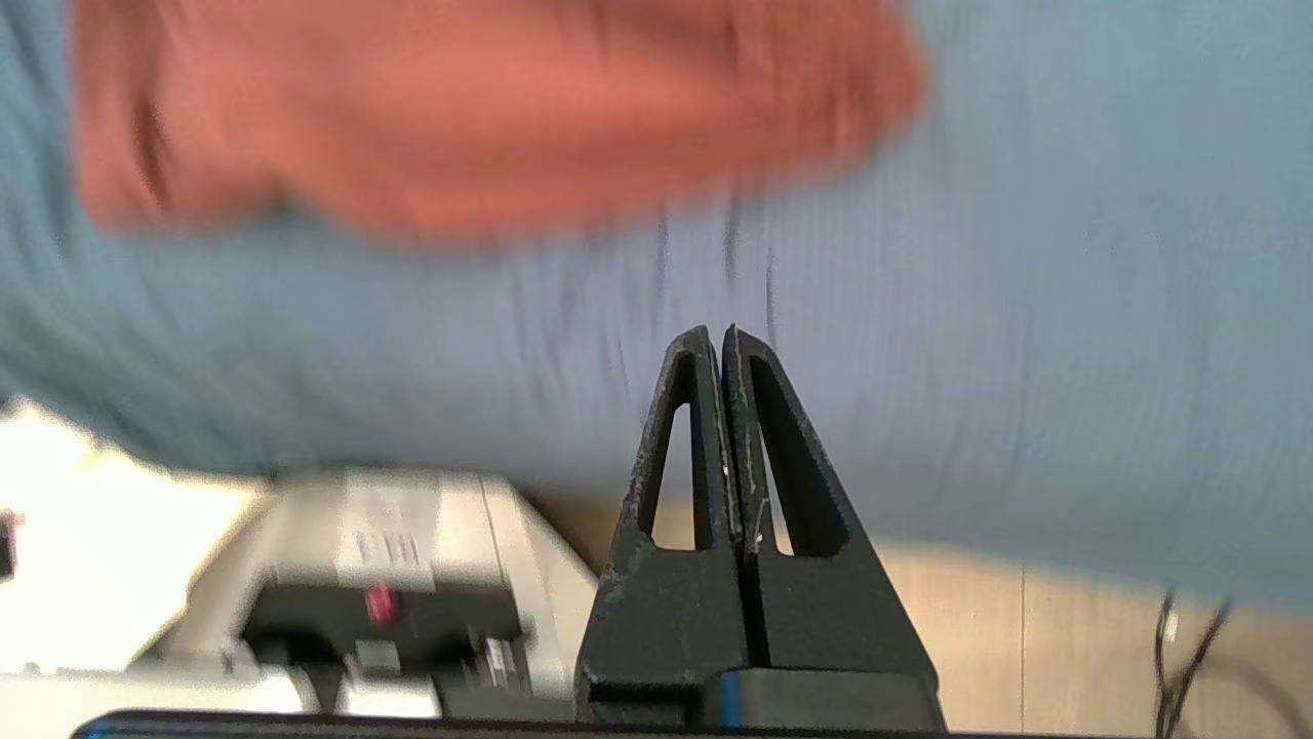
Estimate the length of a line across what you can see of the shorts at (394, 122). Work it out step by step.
Actual size ≈ 44.8 cm
Edges: (75, 122), (904, 122)
Size in the image = 904 - 75 = 829 px
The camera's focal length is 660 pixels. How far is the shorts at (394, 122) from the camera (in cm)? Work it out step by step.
Distance from the camera = focal length · actual size / size in the image = 660 · 44.8 / 829 = 35.7 cm
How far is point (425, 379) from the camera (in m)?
0.391
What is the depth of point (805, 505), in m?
0.094
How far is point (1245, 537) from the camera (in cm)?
33.9
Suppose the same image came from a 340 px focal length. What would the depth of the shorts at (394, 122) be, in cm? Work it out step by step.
Distance from the camera = focal length · actual size / size in the image = 340 · 44.8 / 829 = 18.4 cm
